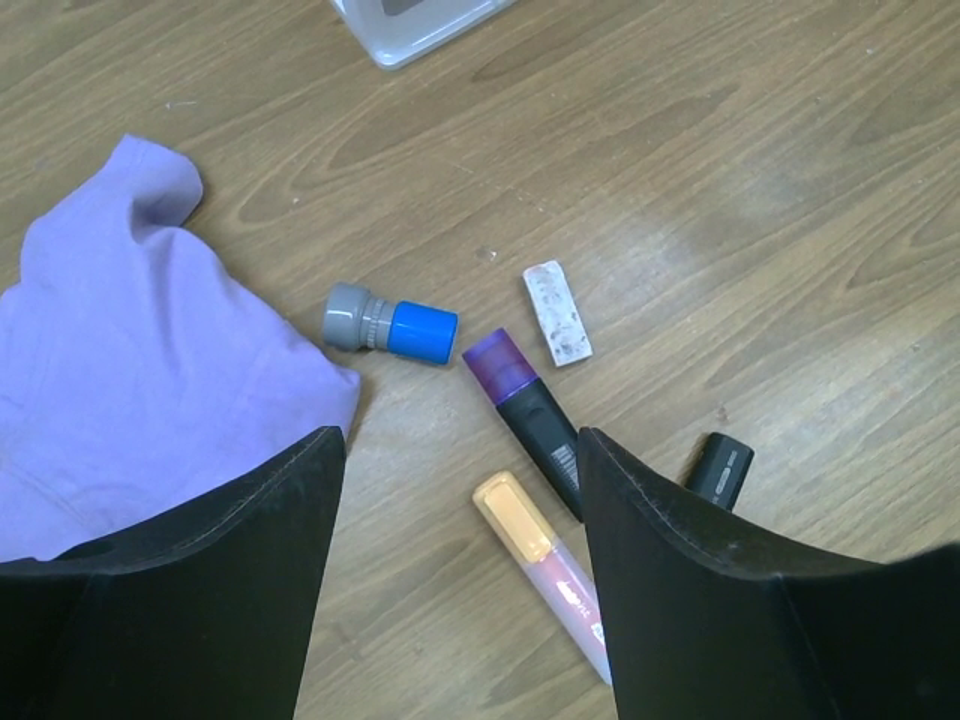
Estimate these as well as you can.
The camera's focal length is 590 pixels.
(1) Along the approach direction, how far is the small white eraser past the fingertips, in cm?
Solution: 14.7
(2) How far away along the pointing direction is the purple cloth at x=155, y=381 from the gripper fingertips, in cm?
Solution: 8.8
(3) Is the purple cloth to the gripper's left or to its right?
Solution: left
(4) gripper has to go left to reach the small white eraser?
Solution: Nope.
